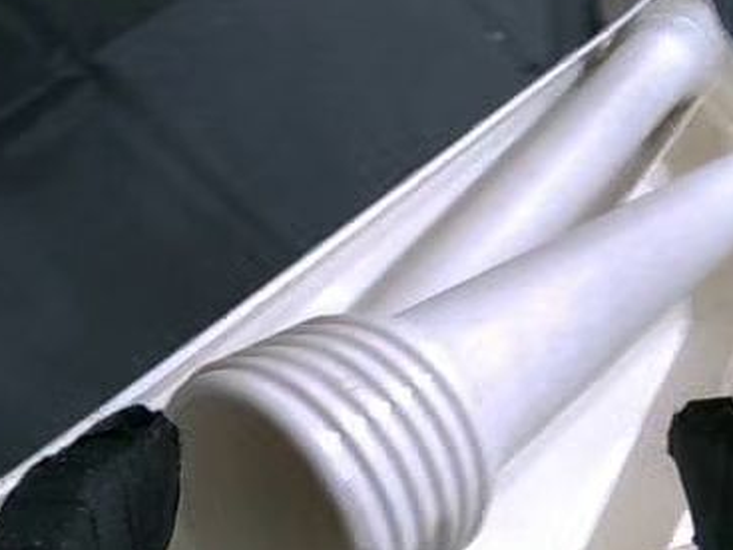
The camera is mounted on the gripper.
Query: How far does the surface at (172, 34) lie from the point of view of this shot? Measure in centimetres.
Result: About 22.9cm.
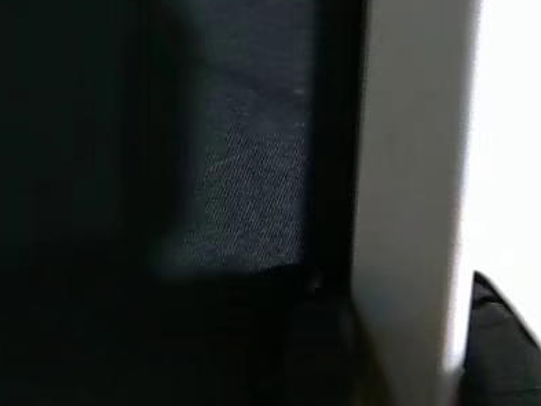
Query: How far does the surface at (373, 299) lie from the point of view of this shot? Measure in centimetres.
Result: About 7.9cm.
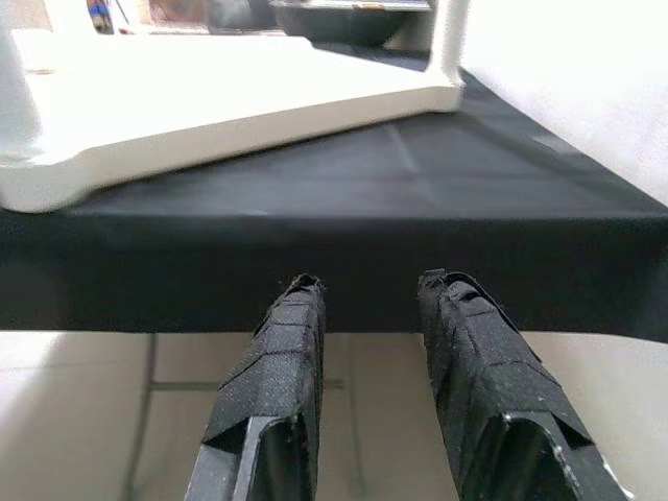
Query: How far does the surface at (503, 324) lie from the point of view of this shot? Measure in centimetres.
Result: About 7.4cm.
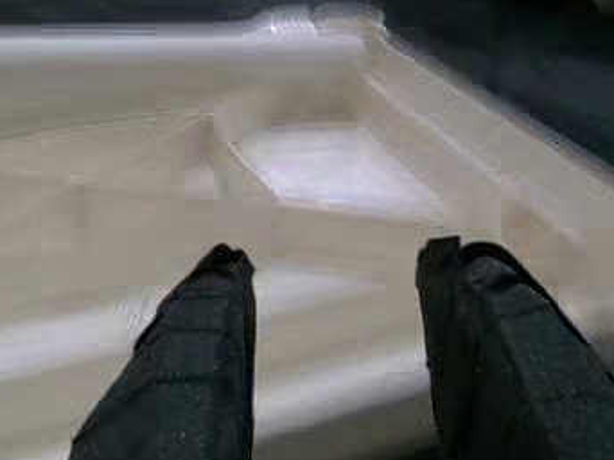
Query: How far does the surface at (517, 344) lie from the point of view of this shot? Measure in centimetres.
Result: About 7.4cm.
